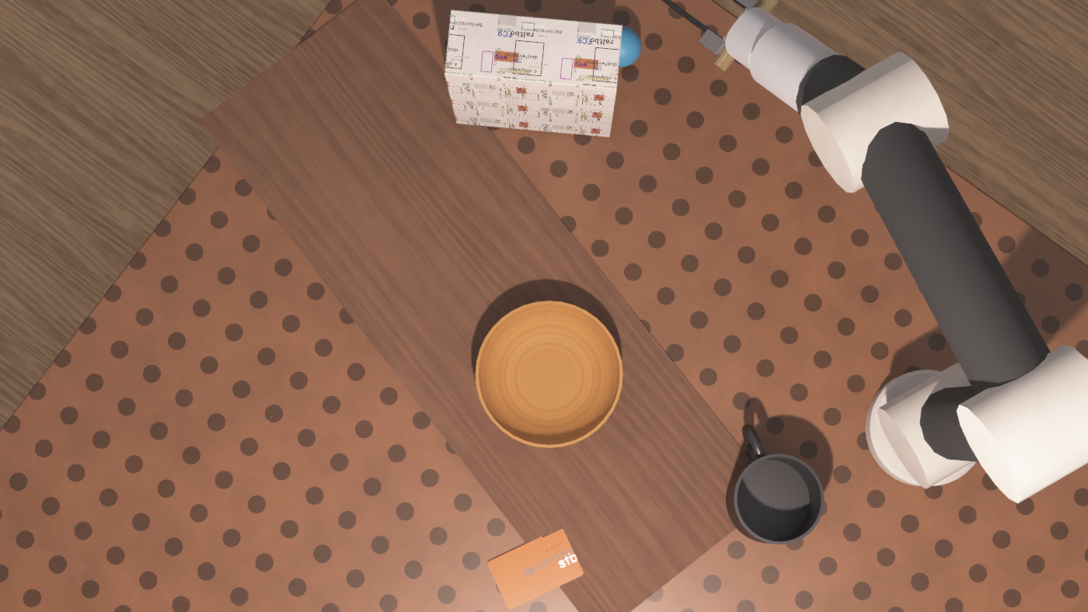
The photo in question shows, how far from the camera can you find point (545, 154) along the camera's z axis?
1.913m

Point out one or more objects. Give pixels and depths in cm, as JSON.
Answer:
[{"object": "bowl", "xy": [549, 374], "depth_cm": 187.8}, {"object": "box", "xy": [532, 72], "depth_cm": 169.8}]

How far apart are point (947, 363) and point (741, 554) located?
0.295m

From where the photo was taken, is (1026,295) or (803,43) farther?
(1026,295)

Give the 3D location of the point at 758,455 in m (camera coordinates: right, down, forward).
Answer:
(0.214, 0.149, 1.796)

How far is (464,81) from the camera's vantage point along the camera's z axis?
1721mm

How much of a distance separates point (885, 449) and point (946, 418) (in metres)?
0.221

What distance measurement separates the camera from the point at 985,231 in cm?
190.0

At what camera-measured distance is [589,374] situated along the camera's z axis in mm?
1877

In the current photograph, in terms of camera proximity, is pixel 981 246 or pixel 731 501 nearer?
pixel 981 246

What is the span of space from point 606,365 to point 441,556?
26.2 cm

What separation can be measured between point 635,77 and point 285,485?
0.568 m

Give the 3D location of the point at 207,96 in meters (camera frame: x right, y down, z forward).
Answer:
(-0.520, -0.323, 2.777)

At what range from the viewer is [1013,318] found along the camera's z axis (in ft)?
4.817

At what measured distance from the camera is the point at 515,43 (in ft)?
5.581

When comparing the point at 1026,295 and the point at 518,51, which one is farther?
the point at 1026,295

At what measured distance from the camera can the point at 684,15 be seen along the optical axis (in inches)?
70.98

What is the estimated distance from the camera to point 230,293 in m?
1.897
